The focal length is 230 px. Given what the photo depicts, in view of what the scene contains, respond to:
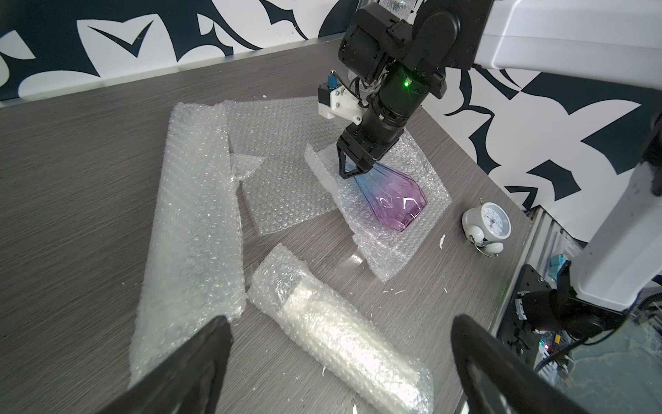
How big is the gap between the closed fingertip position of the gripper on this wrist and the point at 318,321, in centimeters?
19.7

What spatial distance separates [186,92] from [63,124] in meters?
0.170

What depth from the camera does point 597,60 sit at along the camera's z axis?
170 millimetres

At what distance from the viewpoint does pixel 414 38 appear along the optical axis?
230mm

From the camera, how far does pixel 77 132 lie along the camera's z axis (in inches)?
13.08

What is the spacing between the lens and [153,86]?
0.407 meters

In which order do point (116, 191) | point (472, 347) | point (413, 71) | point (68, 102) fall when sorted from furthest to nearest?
1. point (68, 102)
2. point (116, 191)
3. point (413, 71)
4. point (472, 347)

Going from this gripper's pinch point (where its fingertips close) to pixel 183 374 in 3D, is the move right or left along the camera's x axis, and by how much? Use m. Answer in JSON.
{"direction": "left", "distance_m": 0.044}

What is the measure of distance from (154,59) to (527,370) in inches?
23.99

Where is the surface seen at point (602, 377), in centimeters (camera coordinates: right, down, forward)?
(50.6, 32.1, 44.2)

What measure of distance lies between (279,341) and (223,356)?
0.244 m

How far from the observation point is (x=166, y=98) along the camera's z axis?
40.5cm

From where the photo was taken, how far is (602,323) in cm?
32.4

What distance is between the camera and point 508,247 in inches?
20.66

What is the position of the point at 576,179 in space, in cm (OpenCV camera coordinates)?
(57.2, -4.2, 55.3)

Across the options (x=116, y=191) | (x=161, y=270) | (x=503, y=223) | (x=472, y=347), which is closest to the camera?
(x=472, y=347)

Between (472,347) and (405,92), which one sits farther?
(405,92)

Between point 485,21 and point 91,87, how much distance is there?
1.792 ft

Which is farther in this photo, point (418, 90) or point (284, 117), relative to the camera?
point (284, 117)

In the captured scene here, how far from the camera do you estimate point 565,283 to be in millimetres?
355

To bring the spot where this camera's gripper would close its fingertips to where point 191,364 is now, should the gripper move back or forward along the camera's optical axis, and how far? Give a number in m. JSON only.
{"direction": "back", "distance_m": 0.026}

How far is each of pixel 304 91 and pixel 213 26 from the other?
0.210 metres

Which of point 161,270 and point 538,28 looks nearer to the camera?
point 538,28

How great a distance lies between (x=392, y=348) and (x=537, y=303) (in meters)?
0.317

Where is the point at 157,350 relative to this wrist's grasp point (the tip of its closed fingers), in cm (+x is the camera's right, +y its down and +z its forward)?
(-14.8, 6.6, 9.4)

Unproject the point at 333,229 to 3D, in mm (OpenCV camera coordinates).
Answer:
(-7, 49, 396)

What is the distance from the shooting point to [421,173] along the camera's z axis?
0.536 m
